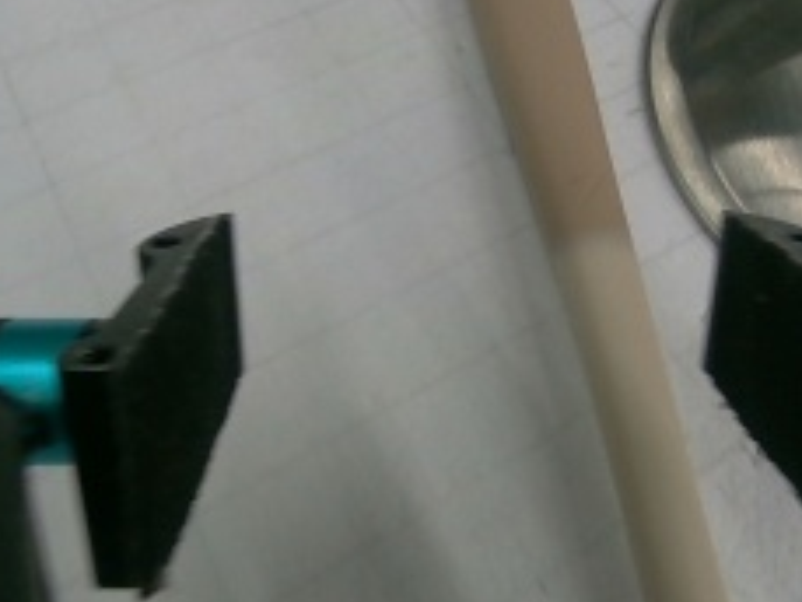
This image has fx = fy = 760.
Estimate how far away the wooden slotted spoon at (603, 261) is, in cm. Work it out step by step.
Real span ≈ 1.8 cm
Endpoints: (553, 276), (634, 253)
Span in pixels = √((634 − 553)² + (276 − 253)²) = 84 px
Depth = focal length × real span ÷ span in pixels = 760 × 1.8 ÷ 84 = 16.3 cm
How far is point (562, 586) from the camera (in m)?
0.131
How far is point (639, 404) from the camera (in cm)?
14.5
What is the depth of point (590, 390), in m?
0.147
